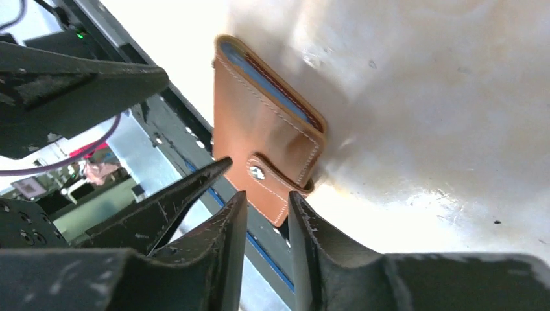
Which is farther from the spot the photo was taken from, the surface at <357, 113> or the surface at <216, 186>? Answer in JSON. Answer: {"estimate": "surface at <216, 186>"}
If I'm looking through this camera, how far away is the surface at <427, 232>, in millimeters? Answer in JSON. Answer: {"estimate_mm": 120}
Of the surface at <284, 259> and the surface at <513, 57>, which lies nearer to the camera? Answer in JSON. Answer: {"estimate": "surface at <513, 57>"}
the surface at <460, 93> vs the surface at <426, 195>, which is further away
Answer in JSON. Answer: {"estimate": "surface at <426, 195>"}
